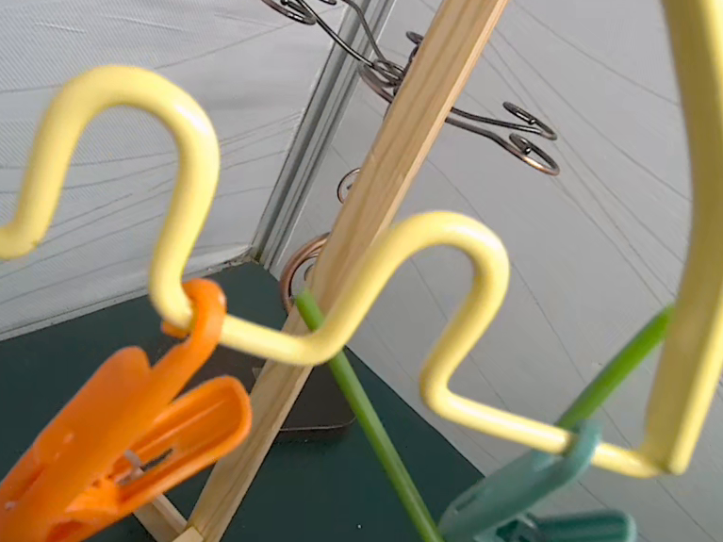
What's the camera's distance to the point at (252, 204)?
Approx. 757 mm.
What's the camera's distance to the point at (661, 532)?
Approx. 650 mm.
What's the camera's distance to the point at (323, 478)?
Approx. 573 mm.
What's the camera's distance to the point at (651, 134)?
Approx. 580 mm.
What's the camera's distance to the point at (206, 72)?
Approx. 564 mm.
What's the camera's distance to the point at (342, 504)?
Approx. 560 mm.
